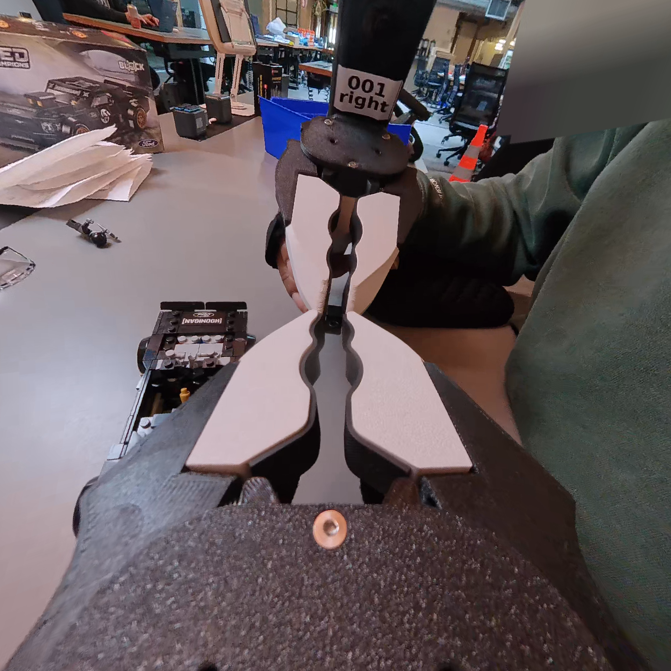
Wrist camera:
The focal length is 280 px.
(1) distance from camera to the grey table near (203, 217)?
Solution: 38.4 centimeters
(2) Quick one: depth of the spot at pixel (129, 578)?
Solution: 4.3 centimeters
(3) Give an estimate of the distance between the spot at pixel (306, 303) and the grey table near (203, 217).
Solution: 32.1 centimeters
